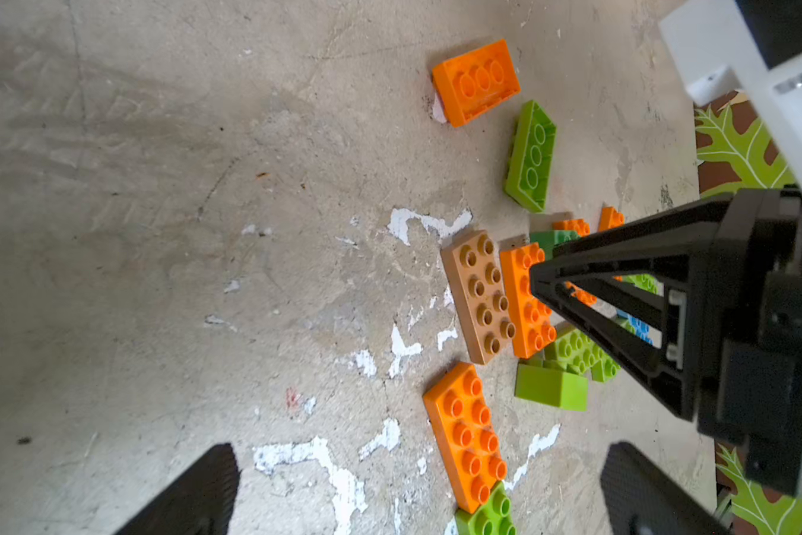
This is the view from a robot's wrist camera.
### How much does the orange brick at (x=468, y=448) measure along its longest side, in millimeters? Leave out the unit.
66

